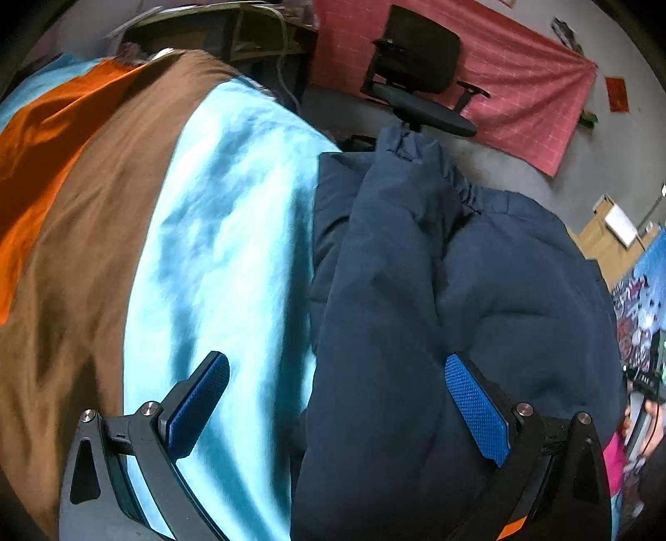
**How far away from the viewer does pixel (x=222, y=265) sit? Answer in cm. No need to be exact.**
15 cm

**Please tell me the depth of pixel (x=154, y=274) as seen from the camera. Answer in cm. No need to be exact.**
13 cm

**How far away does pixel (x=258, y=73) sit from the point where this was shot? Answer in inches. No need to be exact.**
45 in

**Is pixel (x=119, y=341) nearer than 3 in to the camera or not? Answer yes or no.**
No

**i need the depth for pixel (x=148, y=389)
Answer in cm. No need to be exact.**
11 cm

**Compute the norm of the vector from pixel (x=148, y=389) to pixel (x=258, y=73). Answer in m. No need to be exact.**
1.72 m

